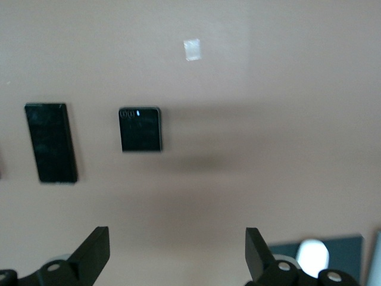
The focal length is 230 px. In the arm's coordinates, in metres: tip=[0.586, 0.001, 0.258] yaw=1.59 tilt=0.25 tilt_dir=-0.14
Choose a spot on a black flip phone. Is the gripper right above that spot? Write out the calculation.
Black flip phone: pixel (140, 128)
Spot straight below the gripper: (192, 130)
Gap right in the picture ≈ -0.092 m
Gap up in the picture ≈ 0.006 m
Picture right, in the arm's axes = (cos(yaw), sin(yaw)) = (cos(1.59), sin(1.59)) = (-0.019, 1.000)
Picture up, in the arm's axes = (-sin(yaw), cos(yaw)) = (-1.000, -0.019)
Move = gap right × picture right + gap up × picture up = -0.092 × (-0.019, 1.000) + 0.006 × (-1.000, -0.019) = (-0.004, -0.092) m
New position = tip + move = (0.586, 0.001) + (-0.004, -0.092) = (0.582, -0.091) m
Distance to move = √((-0.004)² + (-0.092)²) = 0.092 m
Lined up (within 0.02 m)? 0.092 ≥ 0.02, so no
